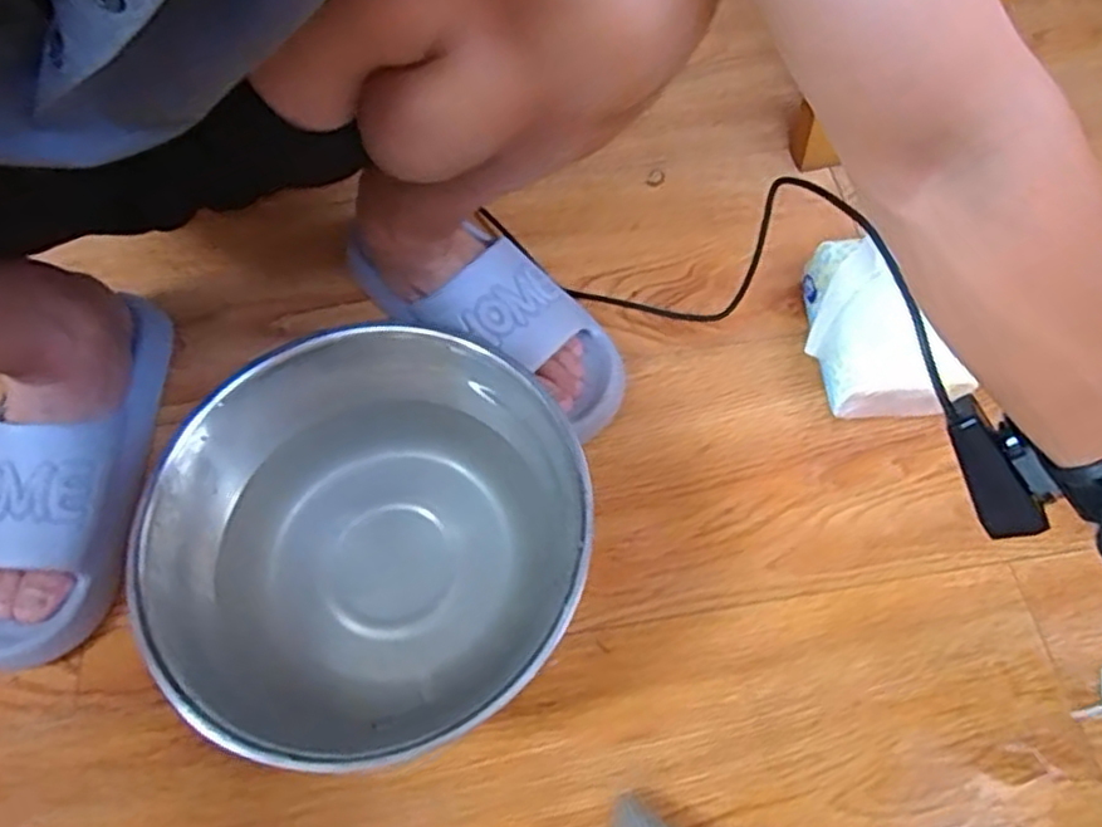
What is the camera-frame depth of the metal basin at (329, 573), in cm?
50.6
